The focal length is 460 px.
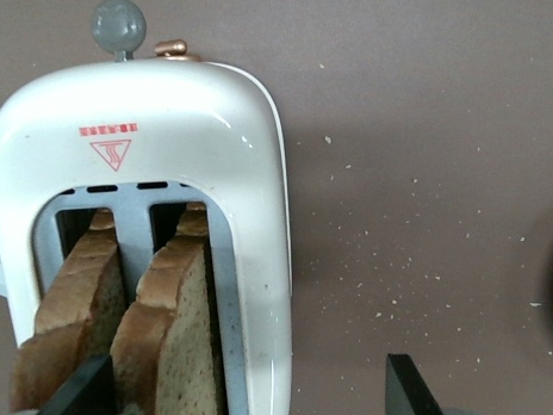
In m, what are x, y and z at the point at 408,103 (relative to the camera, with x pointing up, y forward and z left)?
(0.079, 0.347, -0.100)

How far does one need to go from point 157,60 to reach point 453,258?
288 millimetres

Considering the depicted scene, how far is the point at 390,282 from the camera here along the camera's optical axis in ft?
1.264

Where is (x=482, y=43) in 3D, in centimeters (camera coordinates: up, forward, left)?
(12.2, 33.5, -15.3)

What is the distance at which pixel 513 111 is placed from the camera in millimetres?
349

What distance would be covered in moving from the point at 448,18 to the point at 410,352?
274 millimetres

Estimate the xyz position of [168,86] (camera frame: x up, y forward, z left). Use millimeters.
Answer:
(50, 190, 45)

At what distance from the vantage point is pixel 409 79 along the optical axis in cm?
34.2

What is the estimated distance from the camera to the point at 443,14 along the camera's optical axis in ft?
1.082

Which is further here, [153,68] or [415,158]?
[415,158]

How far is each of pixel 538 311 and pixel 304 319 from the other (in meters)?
0.200

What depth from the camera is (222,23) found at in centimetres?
33.1

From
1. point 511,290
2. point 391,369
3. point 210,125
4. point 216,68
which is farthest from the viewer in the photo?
point 511,290

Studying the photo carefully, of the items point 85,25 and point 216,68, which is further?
point 85,25

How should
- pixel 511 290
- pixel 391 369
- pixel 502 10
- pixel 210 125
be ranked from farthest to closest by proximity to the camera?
pixel 511 290 > pixel 502 10 > pixel 210 125 > pixel 391 369

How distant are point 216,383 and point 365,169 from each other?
0.664 ft

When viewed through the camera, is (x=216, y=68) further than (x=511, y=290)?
No

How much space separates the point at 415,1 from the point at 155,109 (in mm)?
232

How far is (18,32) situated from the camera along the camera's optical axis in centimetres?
33.1

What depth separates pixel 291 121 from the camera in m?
0.350

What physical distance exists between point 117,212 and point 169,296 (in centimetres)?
5.4

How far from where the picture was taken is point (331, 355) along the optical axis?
403mm

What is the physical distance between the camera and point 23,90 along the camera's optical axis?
19.3 cm
